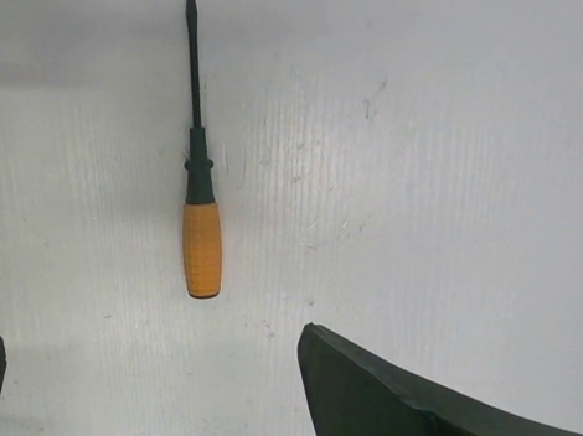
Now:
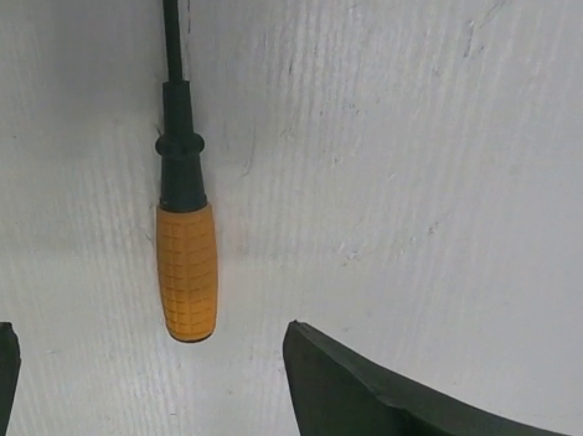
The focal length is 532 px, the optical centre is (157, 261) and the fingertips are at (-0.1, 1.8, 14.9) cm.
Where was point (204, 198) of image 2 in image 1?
[213, 198]
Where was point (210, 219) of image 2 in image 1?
[217, 211]
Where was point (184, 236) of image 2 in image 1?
[200, 220]
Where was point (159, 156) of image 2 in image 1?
[186, 171]
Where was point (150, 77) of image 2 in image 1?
[182, 126]
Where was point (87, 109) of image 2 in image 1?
[143, 143]
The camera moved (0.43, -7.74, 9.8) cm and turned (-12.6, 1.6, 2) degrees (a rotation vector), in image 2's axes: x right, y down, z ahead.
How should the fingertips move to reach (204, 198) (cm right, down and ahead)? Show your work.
Same point in image 1: (213, 198)
Lens distortion: small
With the camera's turn undone = (213, 198) rotated by (12.6, -1.6, -2) degrees = (196, 73)
Disparity in y = 73 - 198 = -125 px
Pixels from centre = 73 - 261 = -188 px
Depth = (focal length * move down - pixels from centre * move ahead) / disparity = (532 * (-7.74) - (-188) * 9.8) / (-125) = (-4117.68 - (-1842.4)) / (-125) = -2275.28 / (-125) = 18.2 cm
Right of the camera = (x - centre x) * depth / focal length = (204 - 157) * 18.2 / 532 = 1.6 cm
Down from the camera = (y - centre y) * depth / focal length = (198 - 261) * 18.2 / 532 = -2.2 cm
From the fingertips = (right, down, depth) - fingertips = (1.6, -2.2, 18.2) - (-0.1, 1.8, 14.9) = (1.7, -4.0, 3.3) cm
Would the fingertips close on that exact spot? no
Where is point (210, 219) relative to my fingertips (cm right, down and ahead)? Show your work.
Same point in image 1: (217, 211)
Lens distortion: small
With the camera's turn undone = (217, 211) rotated by (12.6, -1.6, -2) degrees = (200, 87)
Disparity in y = 87 - 219 = -132 px
Pixels from centre = 87 - 261 = -174 px
Depth = (focal length * move down - pixels from centre * move ahead) / disparity = (532 * (-7.74) - (-174) * 9.8) / (-132) = (-4117.68 - (-1705.2)) / (-132) = -2412.48 / (-132) = 18.3 cm
Right of the camera = (x - centre x) * depth / focal length = (210 - 157) * 18.3 / 532 = 1.8 cm
Down from the camera = (y - centre y) * depth / focal length = (219 - 261) * 18.3 / 532 = -1.4 cm
From the fingertips = (right, down, depth) - fingertips = (1.8, -1.4, 18.3) - (-0.1, 1.8, 14.9) = (1.9, -3.2, 3.4) cm
Would the fingertips close on that exact spot? no
